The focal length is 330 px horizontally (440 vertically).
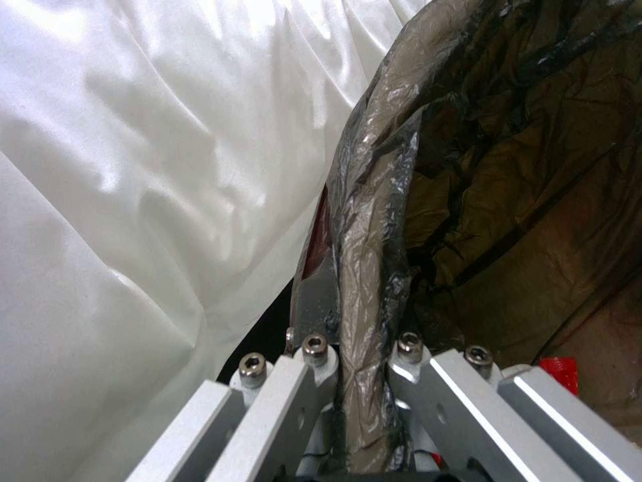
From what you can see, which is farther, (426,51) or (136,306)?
(136,306)

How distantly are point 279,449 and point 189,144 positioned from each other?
183mm

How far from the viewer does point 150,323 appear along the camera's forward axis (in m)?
0.172

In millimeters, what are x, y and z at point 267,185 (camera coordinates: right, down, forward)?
(-43, -37, 273)

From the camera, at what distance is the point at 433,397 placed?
8.7cm

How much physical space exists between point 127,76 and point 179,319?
0.365 feet

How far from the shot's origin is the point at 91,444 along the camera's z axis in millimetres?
146

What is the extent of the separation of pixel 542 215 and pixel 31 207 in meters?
0.285

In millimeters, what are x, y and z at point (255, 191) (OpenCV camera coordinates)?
(-52, -32, 264)

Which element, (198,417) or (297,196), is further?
(297,196)

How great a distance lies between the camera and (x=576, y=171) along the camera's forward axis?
0.696 ft

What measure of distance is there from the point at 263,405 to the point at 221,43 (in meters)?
0.216

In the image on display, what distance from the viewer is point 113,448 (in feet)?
0.536

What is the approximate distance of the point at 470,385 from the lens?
0.261ft

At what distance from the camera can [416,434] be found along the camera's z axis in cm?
9.8

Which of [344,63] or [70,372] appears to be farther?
[344,63]

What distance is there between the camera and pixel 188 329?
216mm
